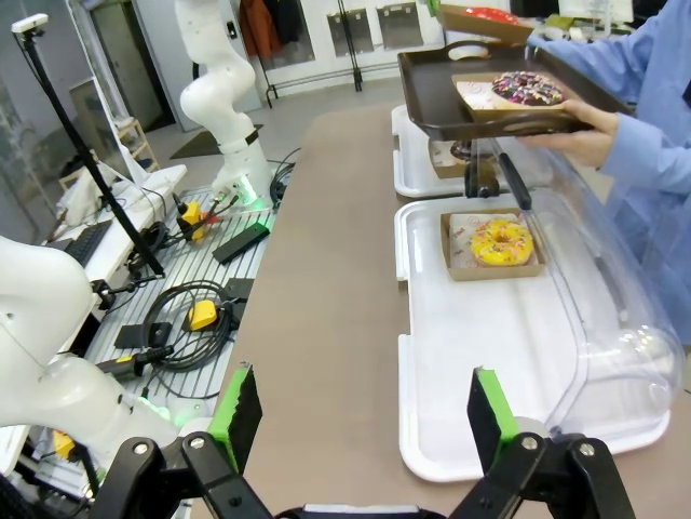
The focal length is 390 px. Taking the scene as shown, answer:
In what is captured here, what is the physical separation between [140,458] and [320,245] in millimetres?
594

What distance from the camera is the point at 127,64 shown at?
3.906m

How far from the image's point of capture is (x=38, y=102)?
2430mm

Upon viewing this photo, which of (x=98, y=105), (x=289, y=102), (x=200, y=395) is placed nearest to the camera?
(x=200, y=395)

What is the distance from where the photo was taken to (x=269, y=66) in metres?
3.960

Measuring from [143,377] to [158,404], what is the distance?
0.280ft

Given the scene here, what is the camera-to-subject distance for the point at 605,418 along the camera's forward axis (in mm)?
294

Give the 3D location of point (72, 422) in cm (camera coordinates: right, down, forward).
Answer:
(-35.4, 19.8, 39.0)

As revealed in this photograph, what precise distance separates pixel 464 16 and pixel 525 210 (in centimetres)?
36.3

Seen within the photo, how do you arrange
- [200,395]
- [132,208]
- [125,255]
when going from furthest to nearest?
[132,208] > [125,255] > [200,395]

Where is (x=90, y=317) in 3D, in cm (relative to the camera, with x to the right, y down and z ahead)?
(-65.9, 12.4, 85.1)

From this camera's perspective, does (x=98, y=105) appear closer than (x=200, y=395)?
No

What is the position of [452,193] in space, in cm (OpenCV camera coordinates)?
(19.1, -13.6, 67.5)

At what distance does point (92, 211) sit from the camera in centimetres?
117.6

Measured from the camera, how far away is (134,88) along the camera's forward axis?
409.9cm

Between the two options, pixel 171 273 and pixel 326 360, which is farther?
pixel 171 273

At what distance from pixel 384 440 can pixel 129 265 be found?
93.6 cm

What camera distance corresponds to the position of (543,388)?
391 mm

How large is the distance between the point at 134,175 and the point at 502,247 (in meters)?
0.967

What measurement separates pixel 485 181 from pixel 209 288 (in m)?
0.609

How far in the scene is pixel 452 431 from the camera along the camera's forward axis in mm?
383

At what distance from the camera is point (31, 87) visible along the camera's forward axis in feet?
7.664

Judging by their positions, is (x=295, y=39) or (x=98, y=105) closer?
(x=98, y=105)
